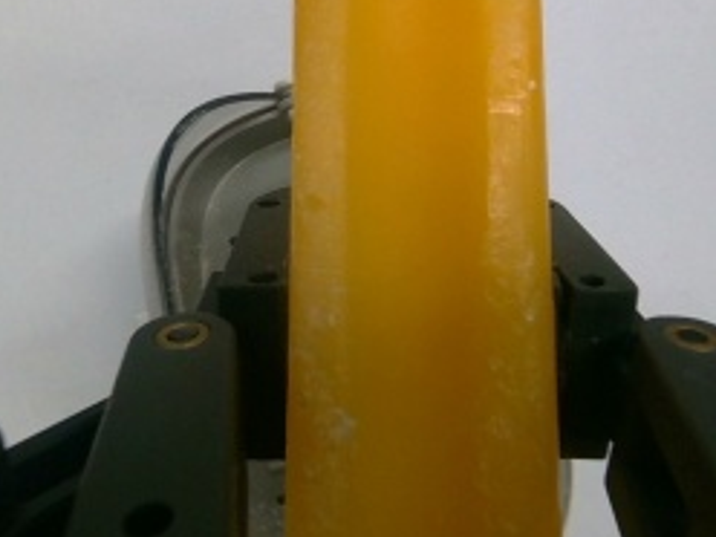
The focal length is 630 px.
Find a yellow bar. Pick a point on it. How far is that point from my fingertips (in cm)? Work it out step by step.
Where the fingertips would meet: at (388, 227), depth ≈ 10.8 cm
Yellow bar: at (422, 379), depth ≈ 7.2 cm
Ahead = object depth − fingertip depth = 7.2 − 10.8 = -3.6 cm
Right of the fingertips ≈ 0.2 cm
Down from the fingertips ≈ 1.9 cm
Total distance = √(ahead² + right² + down²) = √((-3.6)² + 0.2² + 1.9²) = 4.1 cm
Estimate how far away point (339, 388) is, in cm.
7.3
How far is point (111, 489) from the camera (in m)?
0.054
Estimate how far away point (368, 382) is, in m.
0.073
